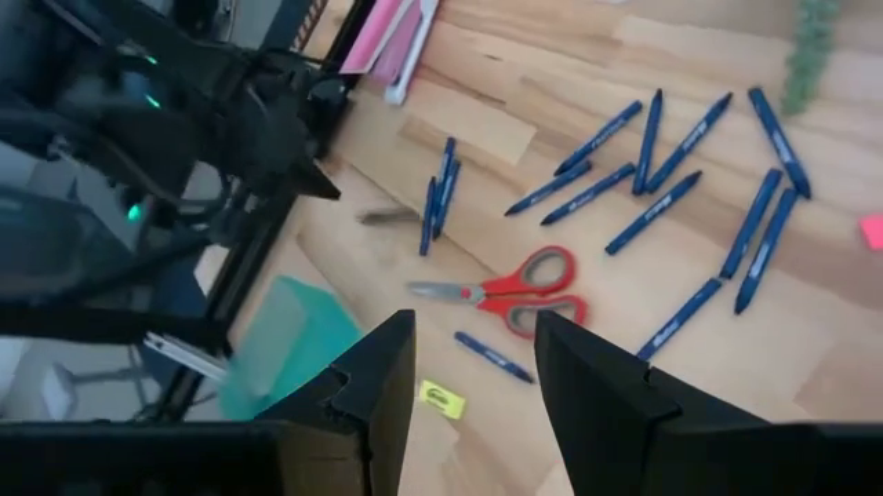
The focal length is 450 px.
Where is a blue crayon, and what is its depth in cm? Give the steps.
Position in the image: (682, 188)
Edges: (608, 251), (701, 172)
Apparent size = sqrt((701 - 608)^2 + (251 - 172)^2) = 122 px
Physical size ≈ 8.6 cm
Distance from the camera = focal length * physical size / apparent size = 450 * 8.6 / 122 = 31.7 cm
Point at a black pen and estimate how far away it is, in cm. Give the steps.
Position in the image: (789, 197)
Edges: (738, 312), (792, 189)
Apparent size = sqrt((792 - 738)^2 + (312 - 189)^2) = 134 px
Physical size ≈ 8.7 cm
Distance from the camera = focal length * physical size / apparent size = 450 * 8.7 / 134 = 29.2 cm
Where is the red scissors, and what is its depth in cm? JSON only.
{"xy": [516, 284], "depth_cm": 39.0}
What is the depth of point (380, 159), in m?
0.55
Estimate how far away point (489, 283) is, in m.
0.41
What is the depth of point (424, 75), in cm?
53.4
